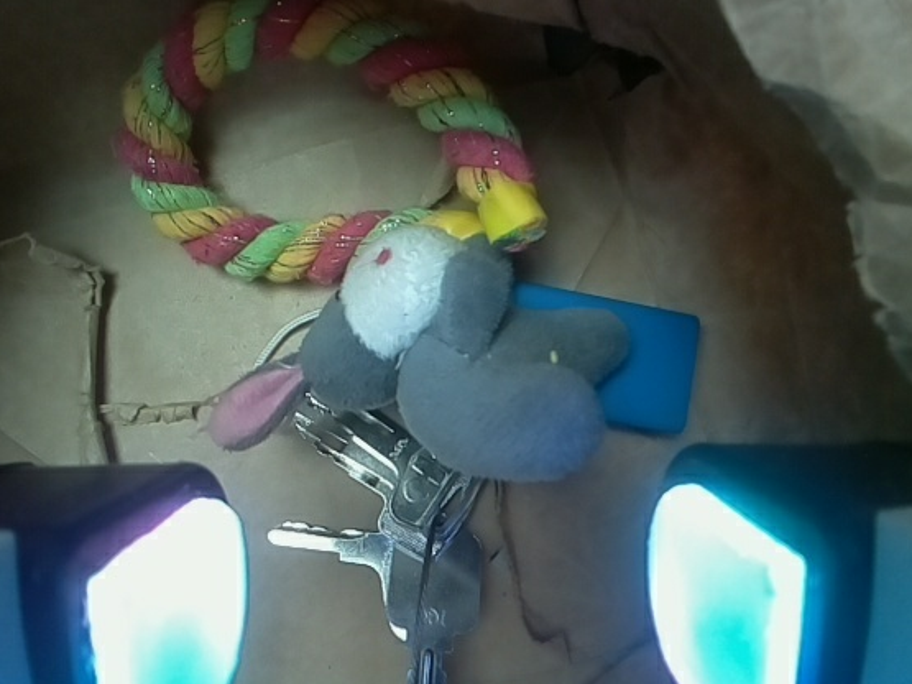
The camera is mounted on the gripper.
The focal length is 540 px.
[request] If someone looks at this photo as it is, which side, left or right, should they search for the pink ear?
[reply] left
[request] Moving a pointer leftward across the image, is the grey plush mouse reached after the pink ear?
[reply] no
